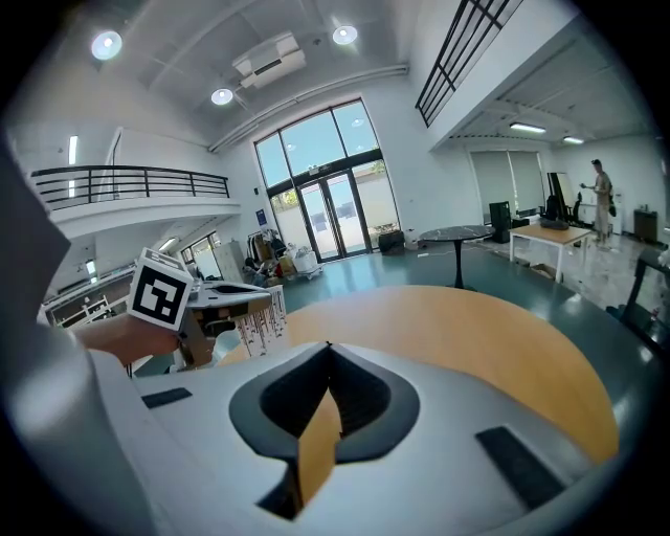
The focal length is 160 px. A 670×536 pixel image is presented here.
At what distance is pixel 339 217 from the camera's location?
3959 millimetres

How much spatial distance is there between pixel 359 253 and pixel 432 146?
3.125 meters

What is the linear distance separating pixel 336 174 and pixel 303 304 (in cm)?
322.2

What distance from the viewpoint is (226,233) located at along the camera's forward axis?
4451mm

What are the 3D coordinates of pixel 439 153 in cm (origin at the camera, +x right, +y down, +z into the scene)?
(248.7, -270.6, 274.6)

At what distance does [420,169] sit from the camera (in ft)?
9.785

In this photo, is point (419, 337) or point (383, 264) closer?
point (419, 337)

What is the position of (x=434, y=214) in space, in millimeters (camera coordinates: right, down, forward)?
(2438, -1321, 3234)

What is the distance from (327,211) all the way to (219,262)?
3754 millimetres

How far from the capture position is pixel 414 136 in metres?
2.743

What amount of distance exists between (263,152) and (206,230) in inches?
132.65

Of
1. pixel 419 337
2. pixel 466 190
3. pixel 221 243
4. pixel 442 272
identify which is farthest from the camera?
pixel 221 243

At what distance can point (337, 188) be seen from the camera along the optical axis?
3729 millimetres

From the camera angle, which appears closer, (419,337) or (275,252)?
(419,337)

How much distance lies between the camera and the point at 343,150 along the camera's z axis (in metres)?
3.354

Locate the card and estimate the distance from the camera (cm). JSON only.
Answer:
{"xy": [257, 320], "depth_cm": 25.8}

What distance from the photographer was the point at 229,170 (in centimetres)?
377.0

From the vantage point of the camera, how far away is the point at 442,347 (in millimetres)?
274
